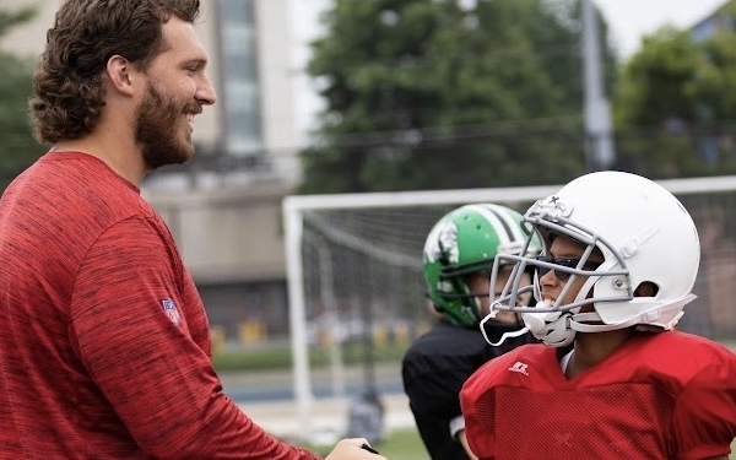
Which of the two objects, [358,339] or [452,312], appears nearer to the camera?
[452,312]

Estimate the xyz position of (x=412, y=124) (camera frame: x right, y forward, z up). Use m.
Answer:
(0.90, 26.02, 2.11)

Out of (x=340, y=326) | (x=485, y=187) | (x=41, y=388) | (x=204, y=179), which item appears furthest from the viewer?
(x=204, y=179)

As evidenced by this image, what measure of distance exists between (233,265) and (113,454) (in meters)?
34.3

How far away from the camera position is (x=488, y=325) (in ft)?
11.7

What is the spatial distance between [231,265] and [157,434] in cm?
3437

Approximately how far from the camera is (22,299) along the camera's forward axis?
2.36 meters

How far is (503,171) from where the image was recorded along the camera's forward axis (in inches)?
855

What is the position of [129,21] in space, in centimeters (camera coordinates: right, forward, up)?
(-46, 249, 40)

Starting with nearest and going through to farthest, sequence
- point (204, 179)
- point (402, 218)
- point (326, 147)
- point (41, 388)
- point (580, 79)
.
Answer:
1. point (41, 388)
2. point (402, 218)
3. point (326, 147)
4. point (580, 79)
5. point (204, 179)

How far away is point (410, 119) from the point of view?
25.9m

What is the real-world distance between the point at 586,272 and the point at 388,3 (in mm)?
23677

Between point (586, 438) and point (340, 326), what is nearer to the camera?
point (586, 438)

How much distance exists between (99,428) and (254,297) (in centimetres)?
3504

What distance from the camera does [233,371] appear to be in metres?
28.2

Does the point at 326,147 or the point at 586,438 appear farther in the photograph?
the point at 326,147

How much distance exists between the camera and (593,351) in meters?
2.76

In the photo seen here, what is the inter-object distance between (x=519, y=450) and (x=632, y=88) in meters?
21.8

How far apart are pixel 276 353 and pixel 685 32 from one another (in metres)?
12.9

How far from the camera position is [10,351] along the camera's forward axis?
2400mm

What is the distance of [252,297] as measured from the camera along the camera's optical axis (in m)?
37.3

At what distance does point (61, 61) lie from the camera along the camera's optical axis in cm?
251

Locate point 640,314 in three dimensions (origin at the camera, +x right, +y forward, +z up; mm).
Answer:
(560, 2666, -174)
